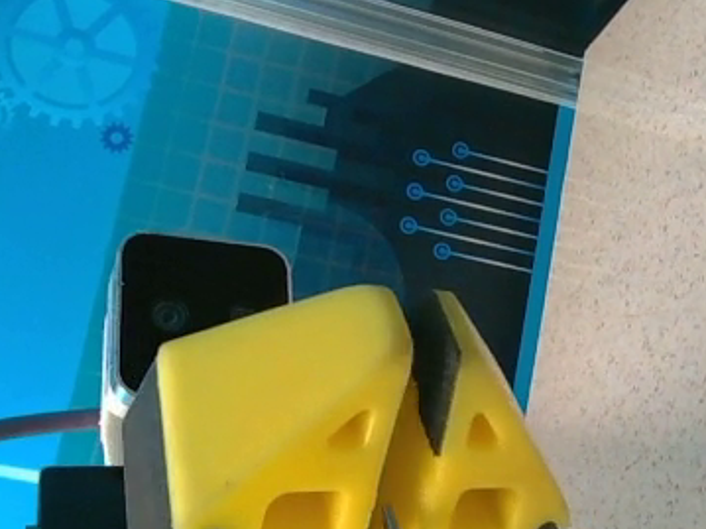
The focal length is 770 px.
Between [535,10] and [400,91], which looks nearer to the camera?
[535,10]

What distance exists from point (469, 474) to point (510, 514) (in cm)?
1.3

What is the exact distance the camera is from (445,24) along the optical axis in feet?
2.650

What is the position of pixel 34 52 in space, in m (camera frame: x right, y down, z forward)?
(-0.303, -0.201, 0.790)

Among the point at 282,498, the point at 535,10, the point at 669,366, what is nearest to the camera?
the point at 282,498

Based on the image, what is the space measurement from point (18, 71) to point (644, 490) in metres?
0.679

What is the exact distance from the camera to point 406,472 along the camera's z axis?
108mm

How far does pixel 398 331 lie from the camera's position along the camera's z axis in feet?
0.326

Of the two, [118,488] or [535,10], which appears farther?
[535,10]

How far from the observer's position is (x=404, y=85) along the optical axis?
82.6 cm

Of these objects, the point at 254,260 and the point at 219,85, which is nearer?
the point at 254,260

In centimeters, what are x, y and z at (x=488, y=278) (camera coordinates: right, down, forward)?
(14.1, 1.5, 79.2)

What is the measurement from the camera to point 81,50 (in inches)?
31.33

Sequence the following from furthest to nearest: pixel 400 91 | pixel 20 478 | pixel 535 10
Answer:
1. pixel 400 91
2. pixel 535 10
3. pixel 20 478

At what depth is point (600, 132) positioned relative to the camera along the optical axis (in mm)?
666

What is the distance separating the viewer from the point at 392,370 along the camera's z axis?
3.81 inches

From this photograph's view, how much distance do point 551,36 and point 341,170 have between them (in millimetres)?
253

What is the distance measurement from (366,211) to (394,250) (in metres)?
0.049

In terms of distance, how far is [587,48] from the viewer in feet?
2.613

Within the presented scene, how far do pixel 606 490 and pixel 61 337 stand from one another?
508 millimetres

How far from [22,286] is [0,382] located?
3.56 inches

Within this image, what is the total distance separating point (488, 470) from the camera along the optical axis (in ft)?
0.345

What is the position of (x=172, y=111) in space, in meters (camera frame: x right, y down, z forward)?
(-0.176, -0.149, 0.794)
